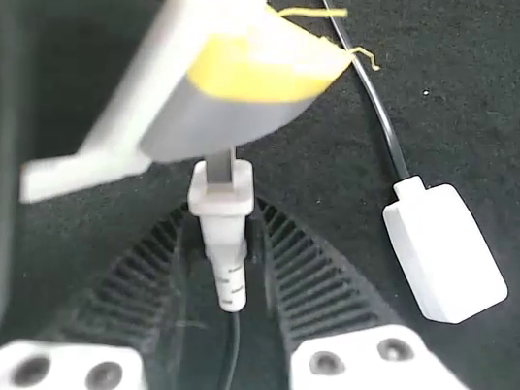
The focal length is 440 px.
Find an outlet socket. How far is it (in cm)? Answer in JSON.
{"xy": [445, 254], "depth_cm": 16.8}
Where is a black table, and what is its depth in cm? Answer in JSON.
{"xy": [497, 40], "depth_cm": 22.2}
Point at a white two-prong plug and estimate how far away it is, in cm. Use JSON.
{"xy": [219, 200], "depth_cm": 10.9}
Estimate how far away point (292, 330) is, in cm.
8.2
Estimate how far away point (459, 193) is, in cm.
19.7
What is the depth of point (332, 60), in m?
0.09
